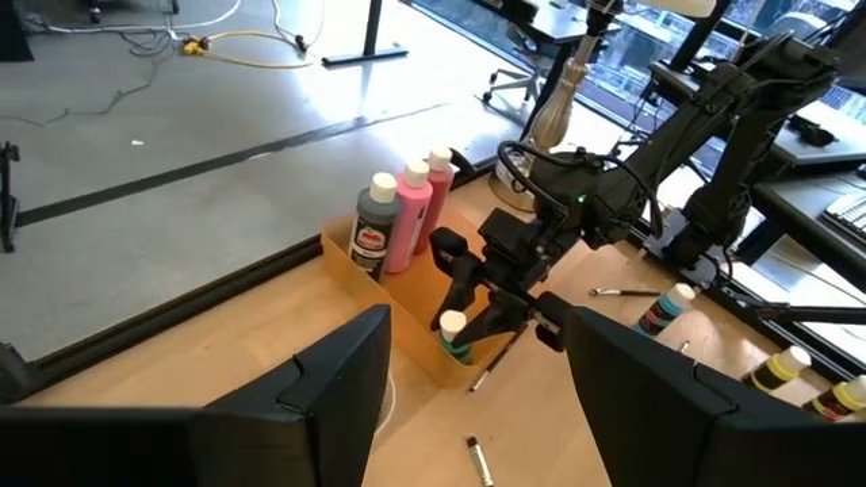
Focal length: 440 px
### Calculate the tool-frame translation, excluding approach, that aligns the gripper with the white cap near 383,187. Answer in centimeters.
Move the gripper 6.9 centimeters to the left and 4.4 centimeters down.

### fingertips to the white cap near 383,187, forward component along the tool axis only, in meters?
0.368 meters or so.

